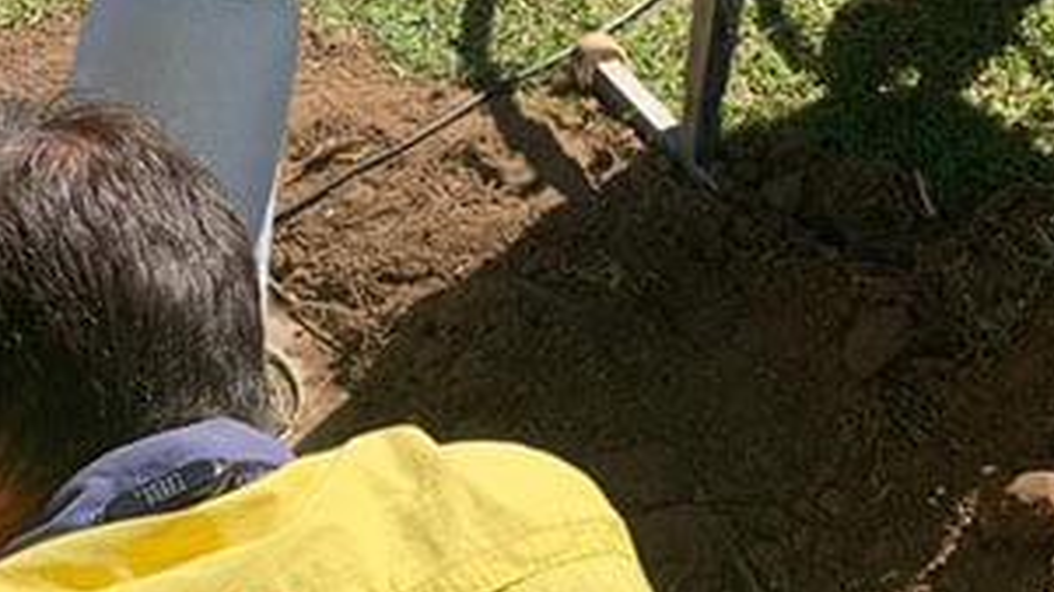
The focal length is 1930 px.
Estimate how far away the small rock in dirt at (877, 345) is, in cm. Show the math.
Opposite edges: (875, 305), (875, 375)
Physical size ≈ 11.5 cm
Apparent size = 375 - 305 = 70 px
Depth = focal length × physical size / apparent size = 1930 × 11.5 / 70 = 317.1 cm
